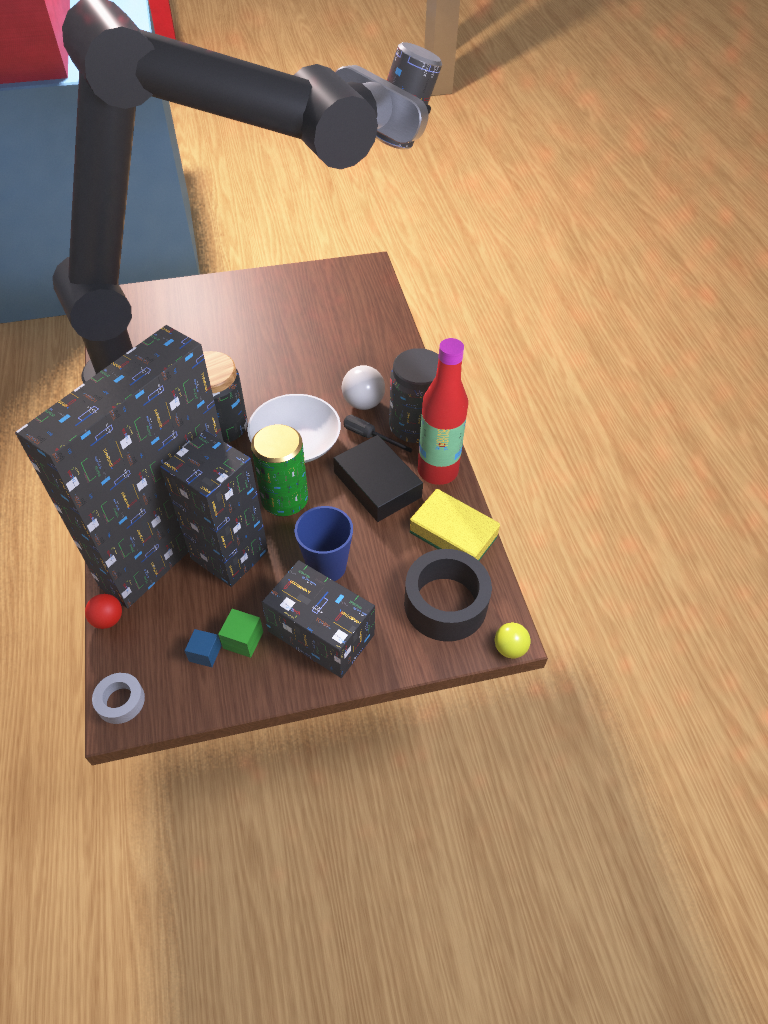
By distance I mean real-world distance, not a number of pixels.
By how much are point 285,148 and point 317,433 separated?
2115mm

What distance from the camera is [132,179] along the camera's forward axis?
197.7cm

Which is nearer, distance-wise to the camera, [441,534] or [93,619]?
[93,619]

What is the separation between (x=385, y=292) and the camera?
4.450 feet

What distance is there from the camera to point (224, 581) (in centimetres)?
98.7

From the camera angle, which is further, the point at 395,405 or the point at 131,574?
the point at 395,405

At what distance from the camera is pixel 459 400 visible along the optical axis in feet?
3.205

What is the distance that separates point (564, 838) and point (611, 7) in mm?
3872

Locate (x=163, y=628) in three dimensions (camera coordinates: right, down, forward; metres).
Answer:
(-0.275, 0.145, 0.950)

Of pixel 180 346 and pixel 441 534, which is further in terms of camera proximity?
pixel 441 534

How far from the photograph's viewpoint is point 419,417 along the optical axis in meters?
1.091

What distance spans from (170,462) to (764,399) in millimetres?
1787

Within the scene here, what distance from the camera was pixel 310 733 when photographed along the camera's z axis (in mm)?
1502

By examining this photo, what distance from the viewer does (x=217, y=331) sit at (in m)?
1.286

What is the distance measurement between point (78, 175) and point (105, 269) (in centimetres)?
12.1

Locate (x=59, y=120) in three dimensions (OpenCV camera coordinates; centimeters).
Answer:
(-77.7, -93.8, 182.6)

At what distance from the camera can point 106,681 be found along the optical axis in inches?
34.88
